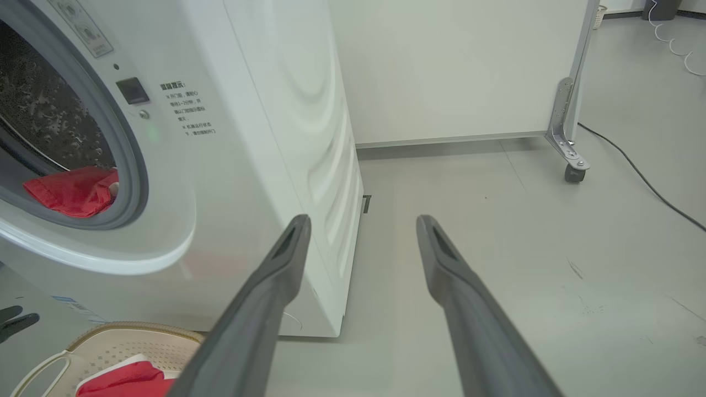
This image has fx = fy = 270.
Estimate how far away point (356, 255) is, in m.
0.606
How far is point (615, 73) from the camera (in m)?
1.112
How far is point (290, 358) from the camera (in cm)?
45.1
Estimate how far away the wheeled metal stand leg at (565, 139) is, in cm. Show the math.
Actual size: about 23.6 cm
Edge pixels: (556, 92), (573, 182)
Apparent size = sqrt((573 - 556)^2 + (182 - 92)^2) = 92 px
Depth = focal length * actual size / apparent size = 270 * 23.6 / 92 = 69.3 cm
